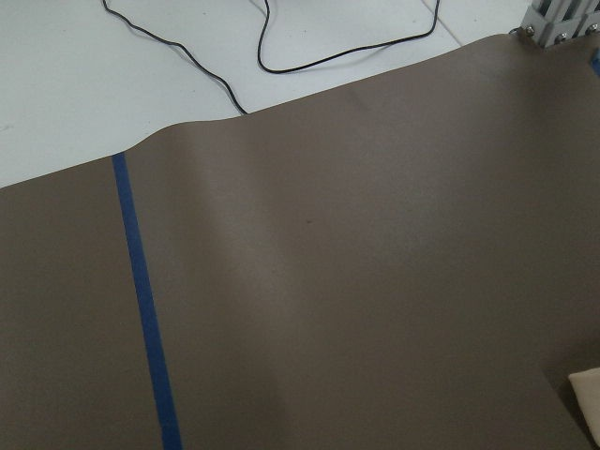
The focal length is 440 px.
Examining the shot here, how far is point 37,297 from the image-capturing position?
290 millimetres

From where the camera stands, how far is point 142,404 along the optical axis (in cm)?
25.2

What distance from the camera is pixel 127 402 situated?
9.96 inches

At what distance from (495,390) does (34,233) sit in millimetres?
322

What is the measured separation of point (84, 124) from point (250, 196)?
0.308 m

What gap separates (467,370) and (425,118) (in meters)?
0.198

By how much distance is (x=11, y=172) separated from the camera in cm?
48.2

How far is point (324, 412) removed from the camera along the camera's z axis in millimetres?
244

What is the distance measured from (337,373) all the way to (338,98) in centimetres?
22.4

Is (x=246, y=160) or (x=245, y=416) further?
(x=246, y=160)

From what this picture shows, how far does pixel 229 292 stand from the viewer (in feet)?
0.934

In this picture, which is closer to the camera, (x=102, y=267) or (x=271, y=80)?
(x=102, y=267)

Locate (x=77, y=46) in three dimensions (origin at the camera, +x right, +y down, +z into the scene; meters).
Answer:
(-0.303, -0.246, 0.590)

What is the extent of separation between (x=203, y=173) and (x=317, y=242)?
10.5cm

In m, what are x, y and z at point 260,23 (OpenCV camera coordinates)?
(-0.055, -0.277, 0.593)

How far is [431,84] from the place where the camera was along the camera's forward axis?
0.369 m

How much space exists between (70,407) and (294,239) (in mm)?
169

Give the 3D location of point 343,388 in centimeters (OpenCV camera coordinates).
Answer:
(2.5, 9.2, 25.0)

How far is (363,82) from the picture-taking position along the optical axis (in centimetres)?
37.5

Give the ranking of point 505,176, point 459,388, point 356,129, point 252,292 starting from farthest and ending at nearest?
point 356,129 → point 505,176 → point 252,292 → point 459,388

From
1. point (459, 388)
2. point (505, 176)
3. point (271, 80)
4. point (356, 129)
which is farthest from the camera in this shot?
point (271, 80)

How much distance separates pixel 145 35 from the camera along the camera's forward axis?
1.950ft

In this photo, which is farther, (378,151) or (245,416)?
(378,151)
